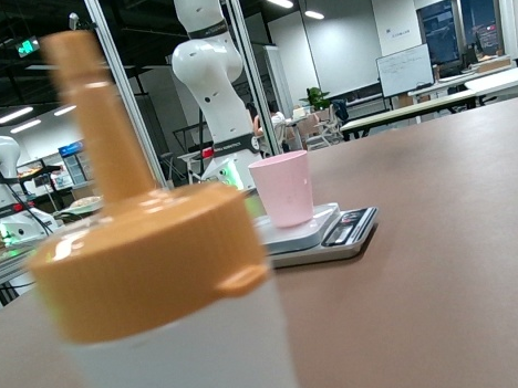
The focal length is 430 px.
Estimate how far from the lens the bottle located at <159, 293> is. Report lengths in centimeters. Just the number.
9
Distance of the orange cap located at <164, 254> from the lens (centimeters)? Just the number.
9
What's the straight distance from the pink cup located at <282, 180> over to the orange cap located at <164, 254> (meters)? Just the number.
0.44
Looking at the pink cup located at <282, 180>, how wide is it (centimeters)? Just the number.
6
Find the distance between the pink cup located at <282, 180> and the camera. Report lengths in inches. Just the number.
20
